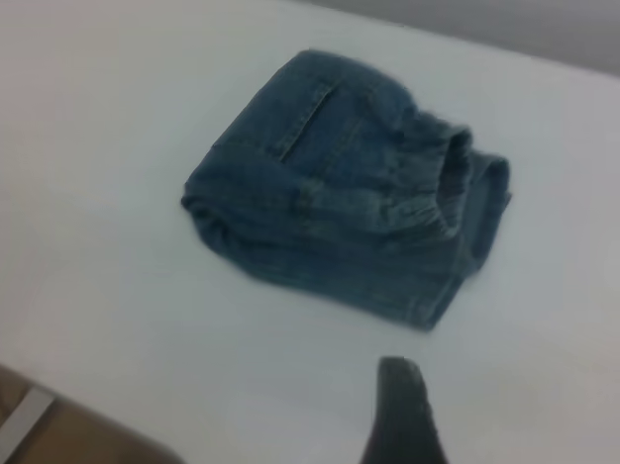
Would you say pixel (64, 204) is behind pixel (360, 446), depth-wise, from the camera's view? yes
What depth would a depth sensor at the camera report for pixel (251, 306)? I'd estimate 49.6 centimeters.
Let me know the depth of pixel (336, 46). It's 75.5 centimeters away.
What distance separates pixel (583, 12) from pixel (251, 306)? About 54.2 centimeters, straight-line.
